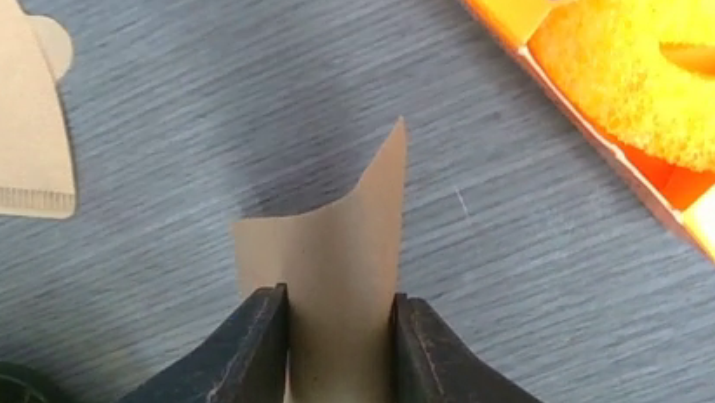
Q1. How far away does pixel (569, 381) sit from the point where this was shot? In cm, please. Round it.
A1. Its depth is about 22 cm.

Q2. What distance is pixel (587, 19) from the camera at? In cm, please. Round it.
A2. Depth: 16 cm.

Q3. Pixel (326, 44) is how far from the camera? In cm, please. Round it.
A3. It's roughly 20 cm from the lens.

Q4. Distance of pixel (101, 263) from camera < 10 cm?
A4. no

